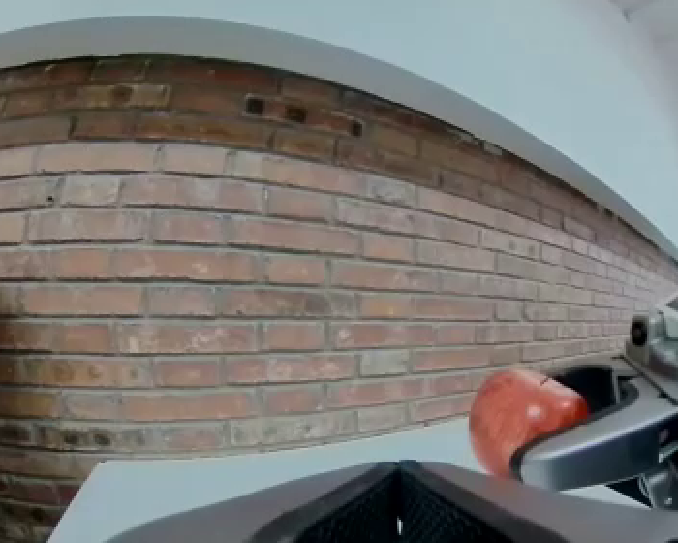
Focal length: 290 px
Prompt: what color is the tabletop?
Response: White or pale grey

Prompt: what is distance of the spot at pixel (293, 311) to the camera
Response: Around 0.523 m.

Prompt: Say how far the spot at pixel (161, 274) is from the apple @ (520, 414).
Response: ~0.522 m

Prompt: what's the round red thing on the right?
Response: It looks like a red apple.

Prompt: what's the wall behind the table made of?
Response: Bricks with mortar joints

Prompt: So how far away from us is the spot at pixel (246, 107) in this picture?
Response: Maybe 0.522 m.

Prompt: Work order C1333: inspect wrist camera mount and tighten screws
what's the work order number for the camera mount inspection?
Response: The work order number is C1333.

